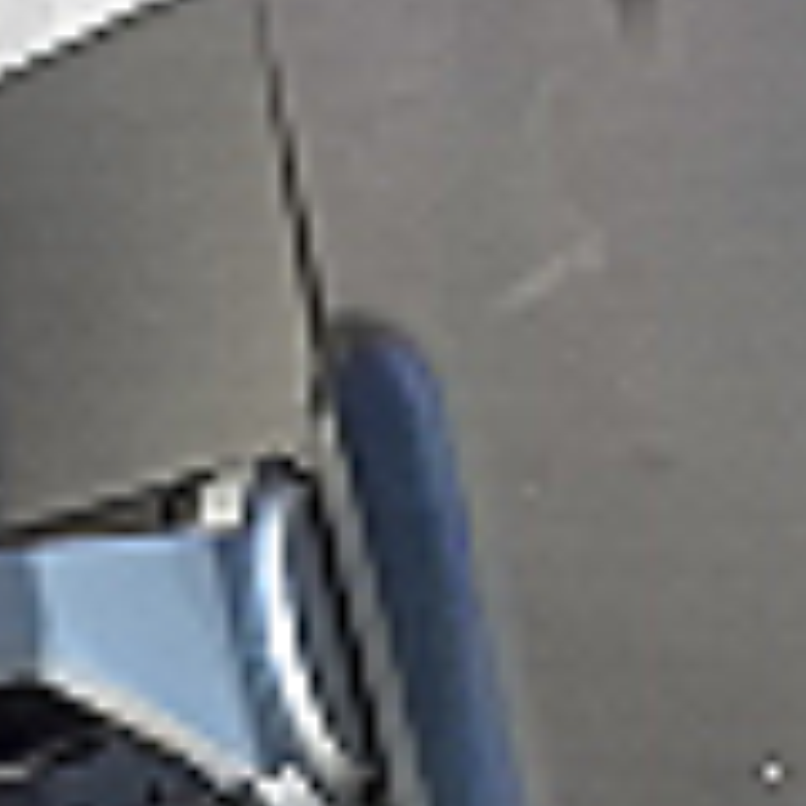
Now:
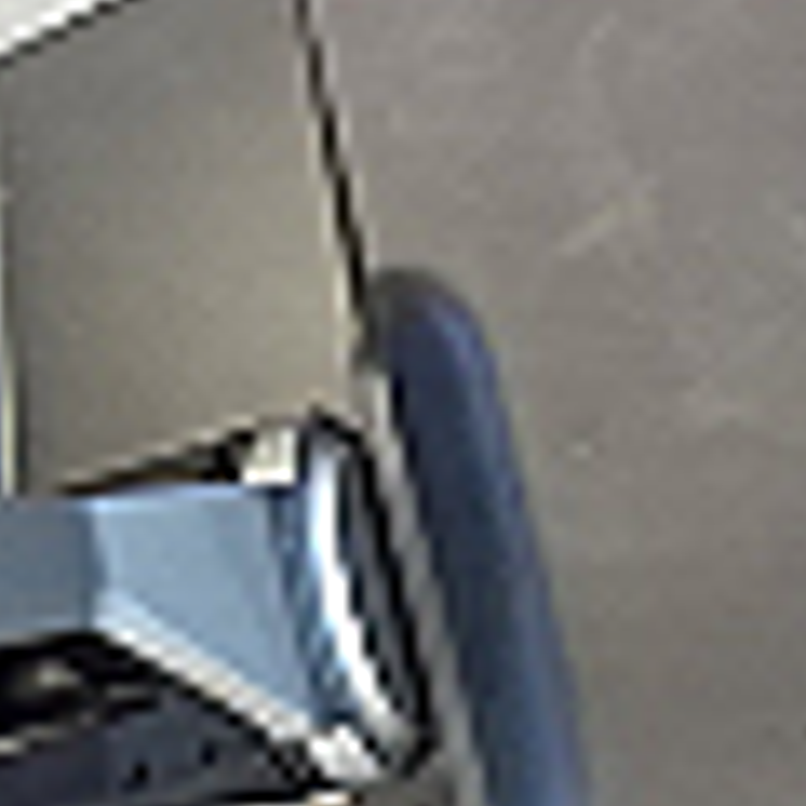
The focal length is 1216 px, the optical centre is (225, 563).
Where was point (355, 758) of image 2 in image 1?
[302, 799]
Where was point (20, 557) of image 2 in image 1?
out of view
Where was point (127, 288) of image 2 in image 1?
[93, 325]
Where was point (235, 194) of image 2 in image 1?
[199, 234]
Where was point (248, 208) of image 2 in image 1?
[212, 248]
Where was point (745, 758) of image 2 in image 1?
[685, 802]
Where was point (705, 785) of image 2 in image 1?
out of view
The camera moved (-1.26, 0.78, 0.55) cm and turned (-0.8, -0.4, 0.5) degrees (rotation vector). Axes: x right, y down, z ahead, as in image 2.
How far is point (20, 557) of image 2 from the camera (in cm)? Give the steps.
In image 1: out of view, so can't triangulate
Depth by eye ≈ 25.7 cm
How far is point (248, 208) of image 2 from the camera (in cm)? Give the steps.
In image 1: (212, 248)
Lens distortion: small
Without the rotation = (212, 248) rotated by (0.8, 0.4, -0.5) degrees = (218, 230)
Disparity in x = 218 - 248 = -30 px
Pixels from centre = 218 - 225 = -7 px
Depth = (focal length × move right - pixels from centre × move ahead) / disparity = (1216 × (-1.26) - (-7) × 0.55) / (-30) = (-1532.16 - (-3.85)) / (-30) = -1528.31 / (-30) = 50.9 cm
